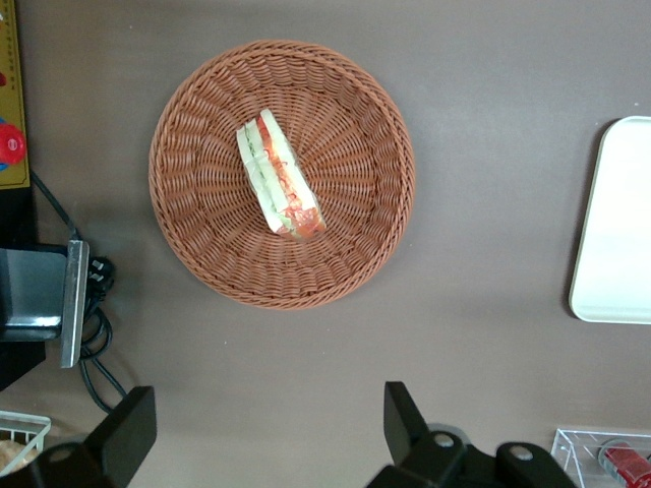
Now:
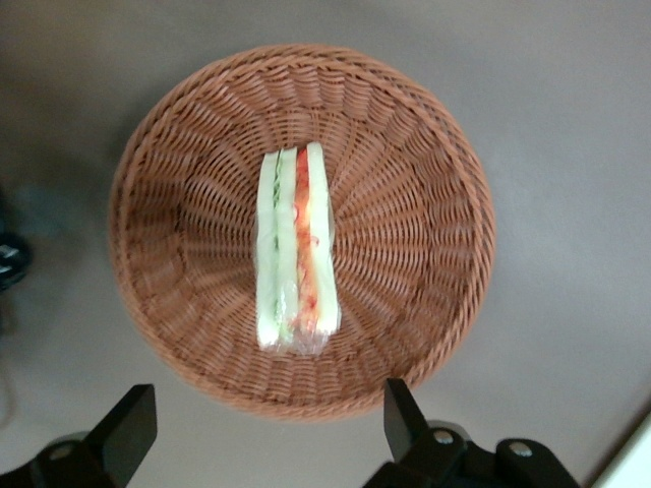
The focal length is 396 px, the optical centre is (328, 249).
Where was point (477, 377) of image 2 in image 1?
[448, 233]
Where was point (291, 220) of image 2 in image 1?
[266, 158]
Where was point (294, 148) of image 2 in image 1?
[253, 119]
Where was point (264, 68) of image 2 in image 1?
[213, 74]
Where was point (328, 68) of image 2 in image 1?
[251, 57]
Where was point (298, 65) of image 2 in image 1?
[233, 63]
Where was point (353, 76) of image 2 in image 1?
[269, 56]
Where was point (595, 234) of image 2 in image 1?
[483, 96]
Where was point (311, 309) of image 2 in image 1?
[296, 199]
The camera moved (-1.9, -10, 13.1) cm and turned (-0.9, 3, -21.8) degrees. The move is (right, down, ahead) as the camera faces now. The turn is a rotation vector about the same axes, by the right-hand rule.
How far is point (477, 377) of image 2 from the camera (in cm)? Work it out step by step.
Same point in image 1: (448, 233)
Lens distortion: small
With the camera's turn undone = (448, 233) rotated by (0.9, -3, 21.8) degrees = (425, 268)
Shift in y = 268 - 377 = -109 px
Pixels from centre = 268 - 249 = 19 px
Depth = (focal length * move down - pixels from centre * move ahead) / shift = (396 * (-10) - 19 * 13.1) / (-109) = (-3960 - 248.9) / (-109) = -4208.9 / (-109) = 38.6 cm
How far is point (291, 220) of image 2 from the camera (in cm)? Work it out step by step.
Same point in image 1: (266, 158)
Lens distortion: small
With the camera's turn undone = (266, 158) rotated by (0.9, -3, 21.8) degrees = (285, 130)
Shift in y = 130 - 220 = -90 px
Pixels from centre = 130 - 249 = -119 px
Depth = (focal length * move down - pixels from centre * move ahead) / shift = (396 * (-10) - (-119) * 13.1) / (-90) = (-3960 - (-1558.9)) / (-90) = -2401.1 / (-90) = 26.7 cm
